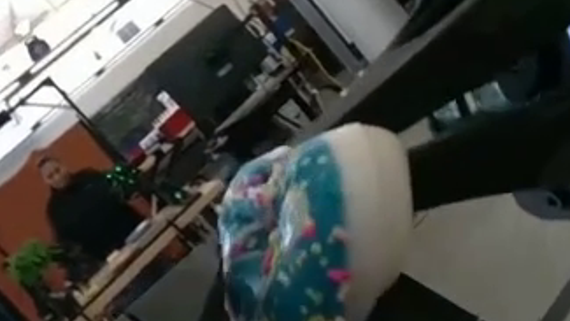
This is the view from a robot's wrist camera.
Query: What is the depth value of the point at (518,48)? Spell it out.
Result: ten centimetres
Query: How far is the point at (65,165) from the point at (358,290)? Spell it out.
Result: three hundred thirty centimetres
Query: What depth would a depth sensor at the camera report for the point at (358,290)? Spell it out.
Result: eight centimetres
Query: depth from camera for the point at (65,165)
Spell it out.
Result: three hundred thirteen centimetres
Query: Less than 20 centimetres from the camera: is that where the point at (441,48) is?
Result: yes
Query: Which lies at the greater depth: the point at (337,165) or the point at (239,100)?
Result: the point at (239,100)
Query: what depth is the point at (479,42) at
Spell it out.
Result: ten centimetres
